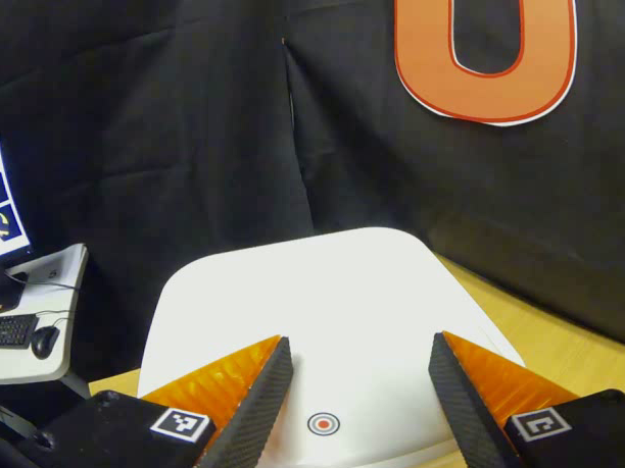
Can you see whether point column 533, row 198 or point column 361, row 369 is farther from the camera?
I think point column 533, row 198.
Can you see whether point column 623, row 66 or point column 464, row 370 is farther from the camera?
I think point column 623, row 66.
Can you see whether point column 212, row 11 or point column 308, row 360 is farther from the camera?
I think point column 212, row 11.
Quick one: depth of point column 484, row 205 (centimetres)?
About 43.3 centimetres from the camera.
